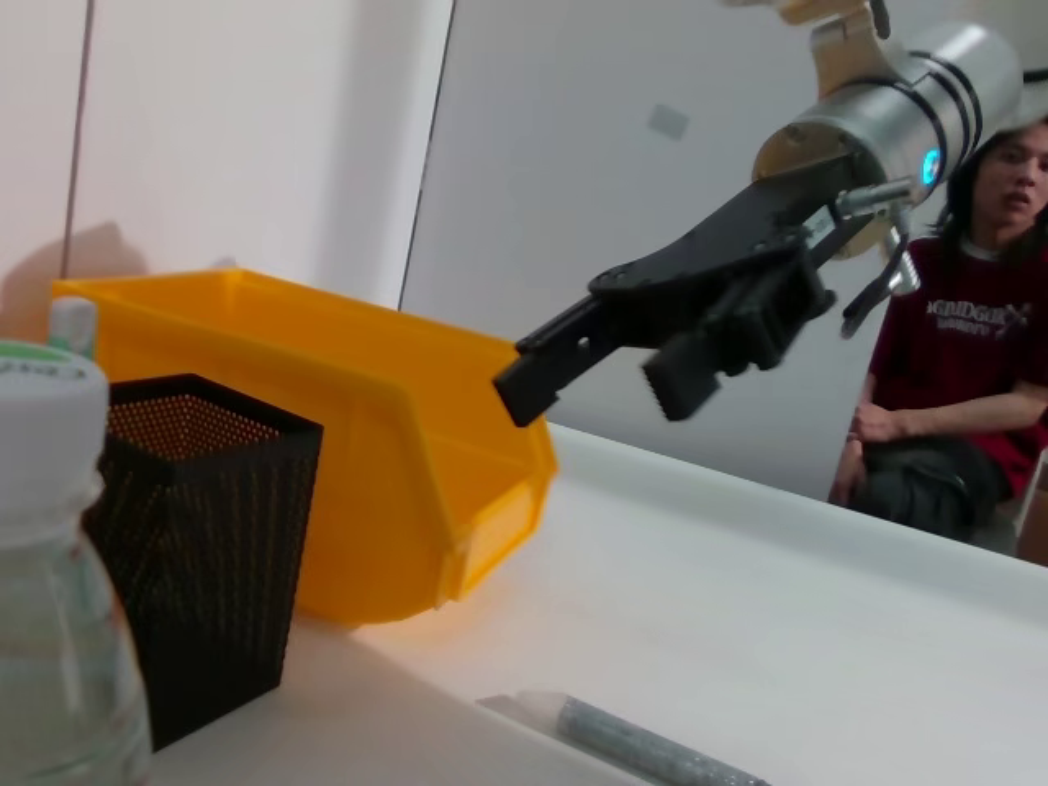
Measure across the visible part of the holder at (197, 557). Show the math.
Real span ≈ 13.4 cm
Opposite edges: (156, 749), (220, 385)
Span in the image = √((220 − 156)² + (749 − 385)²) = 370 px
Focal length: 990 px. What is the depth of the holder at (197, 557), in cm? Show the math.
Distance = focal length × real span ÷ span in the image = 990 × 13.4 ÷ 370 = 35.9 cm
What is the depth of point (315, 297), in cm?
55.8
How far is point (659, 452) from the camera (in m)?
0.850
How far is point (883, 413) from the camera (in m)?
2.003
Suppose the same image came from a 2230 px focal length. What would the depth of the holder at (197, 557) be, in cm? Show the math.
Distance = focal length × real span ÷ span in the image = 2230 × 13.4 ÷ 370 = 80.8 cm
